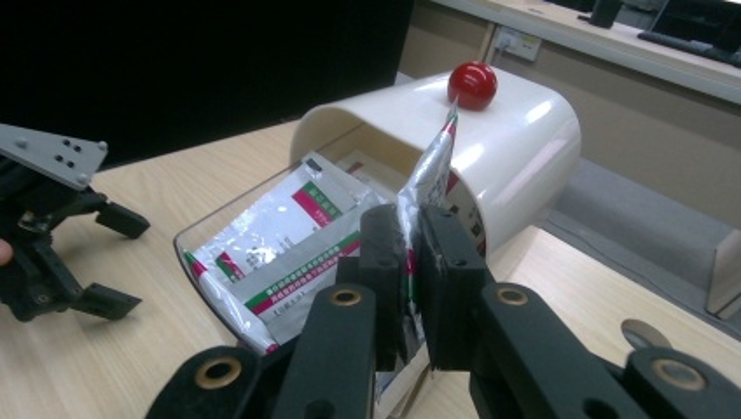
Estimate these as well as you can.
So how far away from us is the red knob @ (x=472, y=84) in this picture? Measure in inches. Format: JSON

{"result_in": 7.8}

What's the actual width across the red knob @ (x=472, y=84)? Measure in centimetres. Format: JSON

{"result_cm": 2.5}

